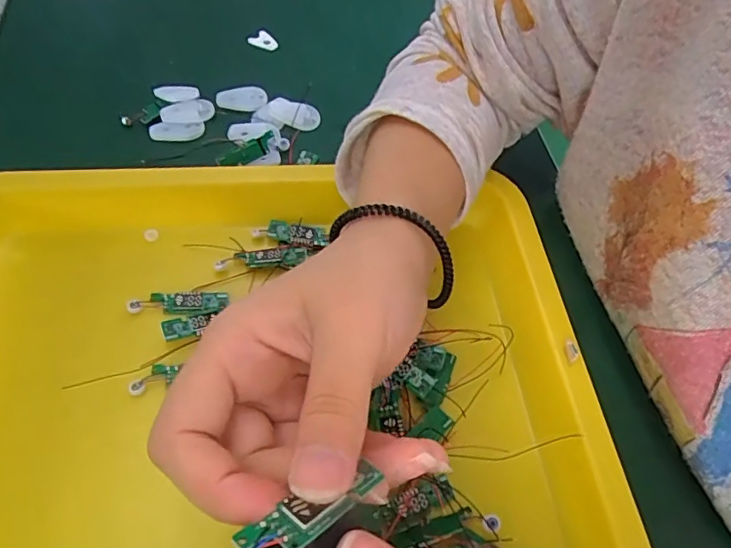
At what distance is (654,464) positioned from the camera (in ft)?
0.88

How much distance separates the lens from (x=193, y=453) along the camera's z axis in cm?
13.9

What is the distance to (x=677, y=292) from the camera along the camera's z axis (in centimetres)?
22.9

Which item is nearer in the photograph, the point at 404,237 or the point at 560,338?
the point at 404,237

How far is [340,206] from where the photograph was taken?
33.2cm

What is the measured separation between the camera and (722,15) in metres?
0.19

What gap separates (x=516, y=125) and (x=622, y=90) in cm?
8.3

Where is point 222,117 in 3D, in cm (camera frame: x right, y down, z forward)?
(-10.2, -11.1, 37.8)

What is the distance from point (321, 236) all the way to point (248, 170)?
0.193 ft

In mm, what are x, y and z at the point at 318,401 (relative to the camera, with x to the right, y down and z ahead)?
(-13, 35, 146)

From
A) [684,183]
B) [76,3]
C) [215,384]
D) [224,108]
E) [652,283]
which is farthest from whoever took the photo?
[76,3]

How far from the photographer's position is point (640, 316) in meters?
0.26

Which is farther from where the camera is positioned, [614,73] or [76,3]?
[76,3]

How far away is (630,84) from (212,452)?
0.23 m

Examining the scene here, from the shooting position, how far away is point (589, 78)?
0.844 feet

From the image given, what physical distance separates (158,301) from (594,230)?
0.24 meters

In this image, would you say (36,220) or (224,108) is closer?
(36,220)

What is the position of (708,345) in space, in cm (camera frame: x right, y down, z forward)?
(14.4, 3.0, 22.6)

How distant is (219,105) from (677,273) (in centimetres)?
31.6

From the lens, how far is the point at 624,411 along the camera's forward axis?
11.13 inches

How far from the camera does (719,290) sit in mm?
216

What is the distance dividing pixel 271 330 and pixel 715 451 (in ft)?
0.68

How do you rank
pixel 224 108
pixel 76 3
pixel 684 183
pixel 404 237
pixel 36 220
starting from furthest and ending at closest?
1. pixel 76 3
2. pixel 224 108
3. pixel 36 220
4. pixel 684 183
5. pixel 404 237
